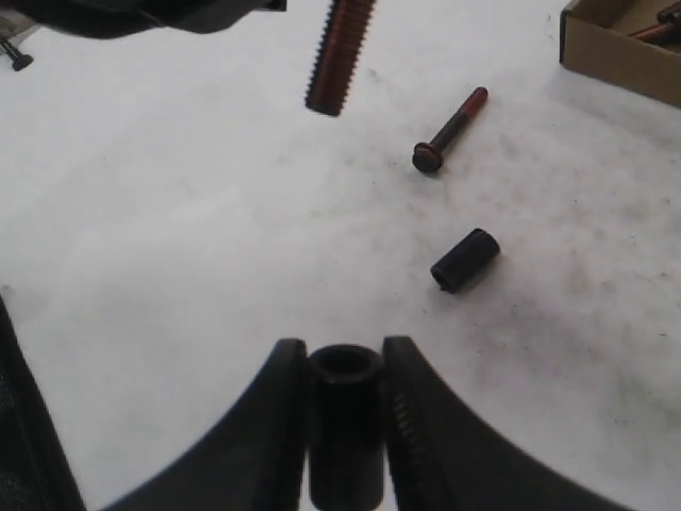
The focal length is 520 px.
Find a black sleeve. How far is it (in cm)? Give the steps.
Pixel: (346, 421)
Edge pixels: (313, 427), (382, 427)
Apparent size = 382 - 313 = 69 px
Real size ~ 1.4 cm
Depth = focal length * real size / apparent size = 520 * 1.4 / 69 = 10.6 cm
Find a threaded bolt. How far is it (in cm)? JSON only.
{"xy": [341, 54], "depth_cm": 11.6}
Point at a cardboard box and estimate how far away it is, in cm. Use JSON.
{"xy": [617, 54], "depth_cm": 31.0}
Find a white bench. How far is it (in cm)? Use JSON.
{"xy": [161, 245], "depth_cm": 35.8}
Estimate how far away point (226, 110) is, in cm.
42.4
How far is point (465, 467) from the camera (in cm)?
6.8
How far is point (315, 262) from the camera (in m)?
0.314
